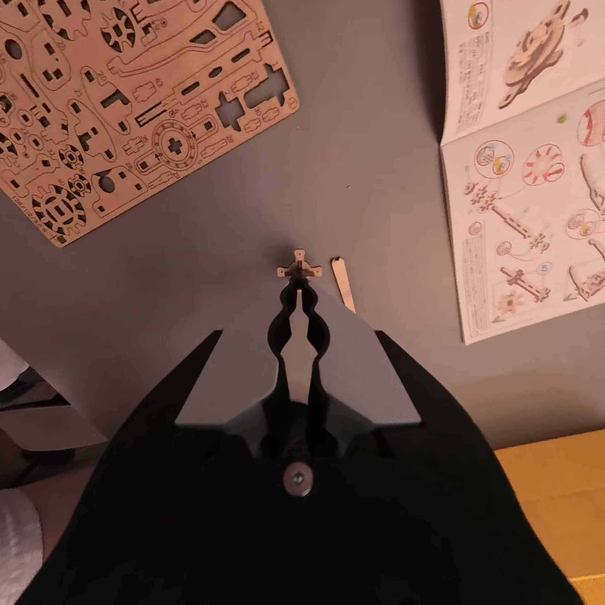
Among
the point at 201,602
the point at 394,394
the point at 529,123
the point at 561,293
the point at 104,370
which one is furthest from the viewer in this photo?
the point at 104,370

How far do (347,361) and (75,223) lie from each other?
7.59 inches

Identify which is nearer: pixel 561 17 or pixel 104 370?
pixel 561 17

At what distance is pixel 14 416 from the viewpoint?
0.387 meters

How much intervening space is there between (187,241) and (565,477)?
386 mm

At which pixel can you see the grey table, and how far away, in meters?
(376, 147), 0.150 meters

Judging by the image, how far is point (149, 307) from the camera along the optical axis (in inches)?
7.58

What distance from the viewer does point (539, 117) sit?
0.144m

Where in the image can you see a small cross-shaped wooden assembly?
(299, 270)

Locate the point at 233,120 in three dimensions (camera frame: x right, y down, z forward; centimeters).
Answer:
(-3.9, -10.2, 14.2)

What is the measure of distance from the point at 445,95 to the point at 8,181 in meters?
0.258

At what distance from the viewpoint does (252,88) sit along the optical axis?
135 mm

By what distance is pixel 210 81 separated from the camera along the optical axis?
0.438ft

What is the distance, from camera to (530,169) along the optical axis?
15.5 cm

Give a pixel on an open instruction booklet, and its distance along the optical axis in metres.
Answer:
(523,212), 0.167 metres

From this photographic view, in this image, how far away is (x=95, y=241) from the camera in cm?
17.0

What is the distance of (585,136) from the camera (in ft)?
0.484

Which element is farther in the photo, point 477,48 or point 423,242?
point 423,242

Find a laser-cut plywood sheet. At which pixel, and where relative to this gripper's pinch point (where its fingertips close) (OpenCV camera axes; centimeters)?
(131, 108), offset (-9.1, -9.2, -1.6)

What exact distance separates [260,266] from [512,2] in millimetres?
177

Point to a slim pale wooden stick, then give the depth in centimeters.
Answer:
(342, 284), 18.5 centimeters

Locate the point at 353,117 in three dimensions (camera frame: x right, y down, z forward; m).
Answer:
(0.029, -0.105, 0.144)
